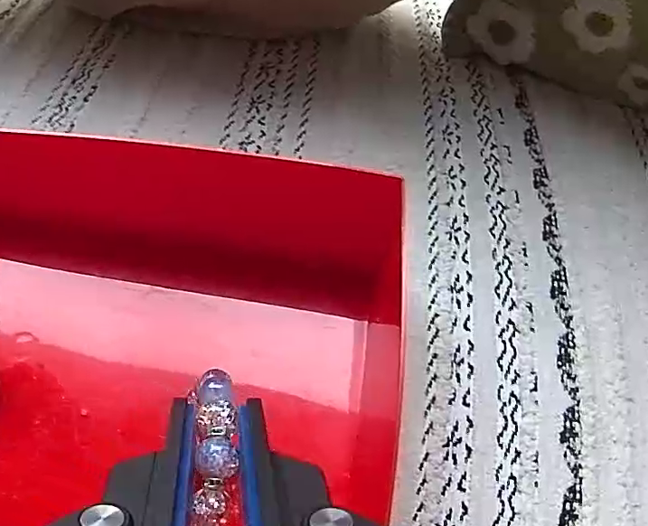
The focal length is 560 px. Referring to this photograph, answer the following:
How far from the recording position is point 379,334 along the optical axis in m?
0.196

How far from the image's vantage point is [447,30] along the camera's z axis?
342 millimetres

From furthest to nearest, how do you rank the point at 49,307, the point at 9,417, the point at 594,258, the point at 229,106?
1. the point at 229,106
2. the point at 594,258
3. the point at 49,307
4. the point at 9,417

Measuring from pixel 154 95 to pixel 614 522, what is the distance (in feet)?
1.007

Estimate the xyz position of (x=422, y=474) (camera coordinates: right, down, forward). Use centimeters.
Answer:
(3.8, 7.6, 19.1)

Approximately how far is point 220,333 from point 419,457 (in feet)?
0.292

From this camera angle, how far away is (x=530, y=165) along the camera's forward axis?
0.957 ft

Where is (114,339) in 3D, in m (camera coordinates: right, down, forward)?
(-0.080, 0.030, 0.202)

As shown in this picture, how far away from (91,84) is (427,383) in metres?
0.243

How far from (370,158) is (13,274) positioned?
17.8cm

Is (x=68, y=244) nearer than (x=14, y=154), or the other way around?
(x=14, y=154)

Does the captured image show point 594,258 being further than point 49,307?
Yes

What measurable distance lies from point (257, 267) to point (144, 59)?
0.168 meters

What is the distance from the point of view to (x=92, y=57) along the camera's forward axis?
0.305 meters

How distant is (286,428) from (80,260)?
111 mm

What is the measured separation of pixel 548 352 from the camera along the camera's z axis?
0.226m

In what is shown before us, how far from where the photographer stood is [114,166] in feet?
0.649

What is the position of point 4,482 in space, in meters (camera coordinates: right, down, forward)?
(-0.110, 0.080, 0.163)

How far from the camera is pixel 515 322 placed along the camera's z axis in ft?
0.763

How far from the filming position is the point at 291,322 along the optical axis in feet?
0.709

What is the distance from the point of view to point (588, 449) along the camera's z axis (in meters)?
0.203

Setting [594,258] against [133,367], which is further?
[594,258]

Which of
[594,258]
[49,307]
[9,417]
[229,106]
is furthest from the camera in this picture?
[229,106]
